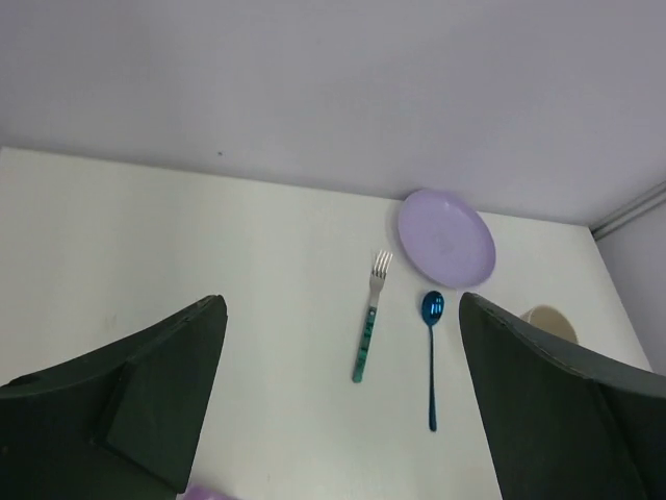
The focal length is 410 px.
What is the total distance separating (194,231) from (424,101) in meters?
0.367

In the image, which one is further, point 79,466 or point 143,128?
point 143,128

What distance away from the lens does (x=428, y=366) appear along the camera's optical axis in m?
0.609

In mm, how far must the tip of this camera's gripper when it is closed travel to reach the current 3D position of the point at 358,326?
459

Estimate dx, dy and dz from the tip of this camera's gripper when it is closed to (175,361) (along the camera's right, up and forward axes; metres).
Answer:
(-0.044, -0.010, -0.043)

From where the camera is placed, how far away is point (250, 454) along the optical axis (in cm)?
46.9

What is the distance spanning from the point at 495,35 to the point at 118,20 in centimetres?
41.4

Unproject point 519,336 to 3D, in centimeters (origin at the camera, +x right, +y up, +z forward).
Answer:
(4.5, -2.1, 10.1)

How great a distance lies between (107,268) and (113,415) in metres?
0.496

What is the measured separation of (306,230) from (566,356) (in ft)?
1.864

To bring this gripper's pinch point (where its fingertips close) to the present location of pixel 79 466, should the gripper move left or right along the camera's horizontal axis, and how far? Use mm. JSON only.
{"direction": "left", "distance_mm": 45}

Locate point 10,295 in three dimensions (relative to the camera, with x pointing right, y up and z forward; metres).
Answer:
(-0.373, -0.051, 0.457)

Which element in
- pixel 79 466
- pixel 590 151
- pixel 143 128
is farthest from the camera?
pixel 590 151

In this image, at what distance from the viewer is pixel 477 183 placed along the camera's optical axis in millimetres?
746

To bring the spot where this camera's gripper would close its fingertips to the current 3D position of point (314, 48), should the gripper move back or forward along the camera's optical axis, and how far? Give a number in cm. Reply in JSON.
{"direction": "forward", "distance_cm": 31.3}

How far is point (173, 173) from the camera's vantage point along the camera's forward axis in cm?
60.5

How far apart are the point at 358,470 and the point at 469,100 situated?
20.01 inches

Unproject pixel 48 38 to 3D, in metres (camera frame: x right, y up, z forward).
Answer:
(-0.305, 0.223, 0.423)

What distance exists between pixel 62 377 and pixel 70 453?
0.59 inches

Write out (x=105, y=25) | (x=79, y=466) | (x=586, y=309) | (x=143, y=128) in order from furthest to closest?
1. (x=586, y=309)
2. (x=143, y=128)
3. (x=105, y=25)
4. (x=79, y=466)

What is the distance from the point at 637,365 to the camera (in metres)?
0.772

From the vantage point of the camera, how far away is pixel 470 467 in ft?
1.819

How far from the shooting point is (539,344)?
9.5cm

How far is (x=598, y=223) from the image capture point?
93.8cm

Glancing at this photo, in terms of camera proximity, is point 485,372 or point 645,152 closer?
point 485,372

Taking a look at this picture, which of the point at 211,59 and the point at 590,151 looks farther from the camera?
the point at 590,151

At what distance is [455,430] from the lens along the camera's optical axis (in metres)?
0.572
